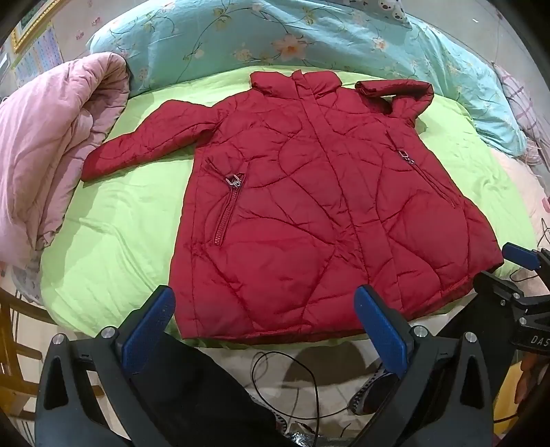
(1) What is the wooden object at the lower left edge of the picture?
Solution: Part of a wooden chair
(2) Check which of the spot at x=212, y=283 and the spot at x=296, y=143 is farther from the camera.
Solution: the spot at x=296, y=143
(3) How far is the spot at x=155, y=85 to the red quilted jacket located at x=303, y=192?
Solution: 681 mm
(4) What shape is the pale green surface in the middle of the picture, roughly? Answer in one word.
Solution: Rectangular
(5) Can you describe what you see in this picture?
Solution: A red quilted jacket is spread out on a bed with a light green sheet, with a blue flowered cover behind it, a pink cover to the left, and black and blue gripper parts in the foreground.
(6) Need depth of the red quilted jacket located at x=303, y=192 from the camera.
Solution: 327 mm
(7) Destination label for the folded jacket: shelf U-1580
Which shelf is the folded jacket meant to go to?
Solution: Shelf U-1580
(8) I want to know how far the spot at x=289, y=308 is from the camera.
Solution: 233 mm
